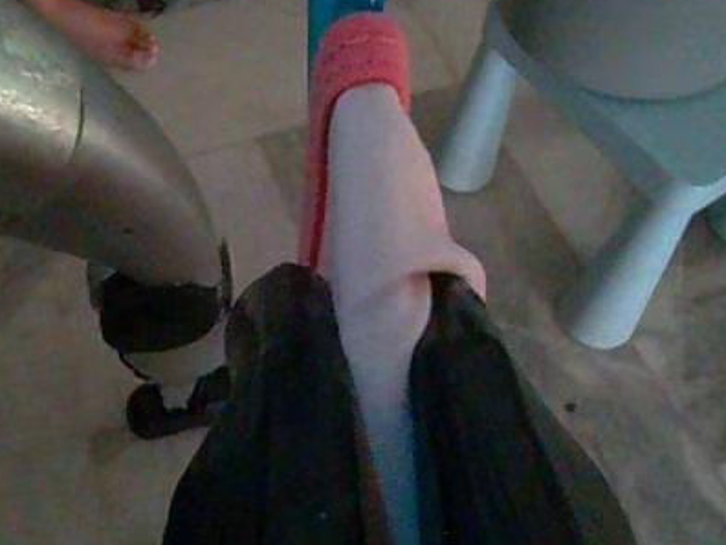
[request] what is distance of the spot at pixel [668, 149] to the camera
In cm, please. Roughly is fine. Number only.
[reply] 65
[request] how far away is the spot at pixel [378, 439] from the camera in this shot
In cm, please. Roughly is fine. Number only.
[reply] 7
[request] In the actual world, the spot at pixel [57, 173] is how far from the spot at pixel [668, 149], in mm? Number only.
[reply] 523
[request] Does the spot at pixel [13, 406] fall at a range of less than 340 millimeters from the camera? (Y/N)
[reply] N
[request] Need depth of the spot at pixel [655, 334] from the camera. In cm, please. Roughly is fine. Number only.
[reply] 87
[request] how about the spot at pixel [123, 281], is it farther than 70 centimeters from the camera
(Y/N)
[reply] N
